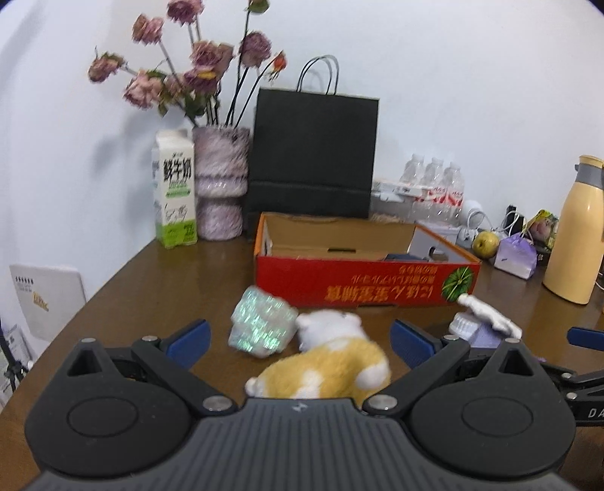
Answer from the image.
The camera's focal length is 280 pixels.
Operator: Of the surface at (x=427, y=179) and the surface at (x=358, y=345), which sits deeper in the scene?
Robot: the surface at (x=427, y=179)
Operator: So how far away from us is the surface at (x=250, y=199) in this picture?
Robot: 56.8 centimeters
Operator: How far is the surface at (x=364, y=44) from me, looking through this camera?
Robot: 56.2 centimeters
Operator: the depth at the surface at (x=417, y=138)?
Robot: 66.0 centimeters
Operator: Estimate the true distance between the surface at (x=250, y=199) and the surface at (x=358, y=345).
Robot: 43.2 centimeters
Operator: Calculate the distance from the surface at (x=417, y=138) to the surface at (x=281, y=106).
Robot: 37.7 centimeters
